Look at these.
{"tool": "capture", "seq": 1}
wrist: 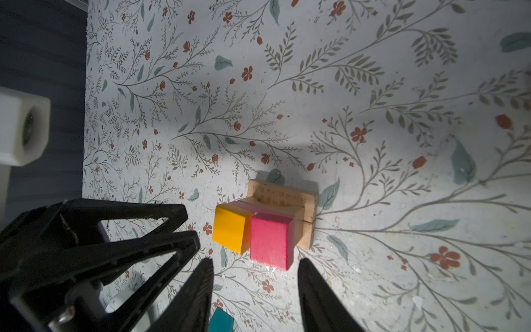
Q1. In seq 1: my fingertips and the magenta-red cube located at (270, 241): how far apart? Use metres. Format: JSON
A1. {"answer_m": 0.036}

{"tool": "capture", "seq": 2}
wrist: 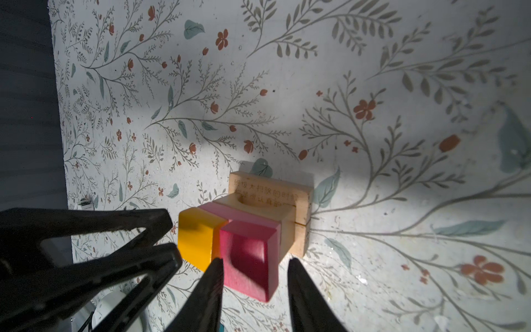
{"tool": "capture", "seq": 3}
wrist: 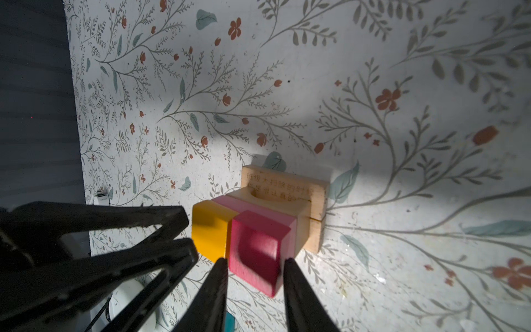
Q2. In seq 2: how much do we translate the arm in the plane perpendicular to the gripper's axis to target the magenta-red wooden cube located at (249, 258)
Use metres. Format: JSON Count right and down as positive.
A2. {"right_m": -0.002, "down_m": -0.004}

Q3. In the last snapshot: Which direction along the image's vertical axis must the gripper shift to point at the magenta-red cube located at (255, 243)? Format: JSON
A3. {"answer": "up"}

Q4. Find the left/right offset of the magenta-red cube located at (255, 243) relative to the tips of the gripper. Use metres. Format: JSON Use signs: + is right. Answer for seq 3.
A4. {"right_m": 0.001}

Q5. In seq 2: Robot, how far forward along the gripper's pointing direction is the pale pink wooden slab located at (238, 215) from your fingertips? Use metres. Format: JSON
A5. {"answer_m": 0.032}

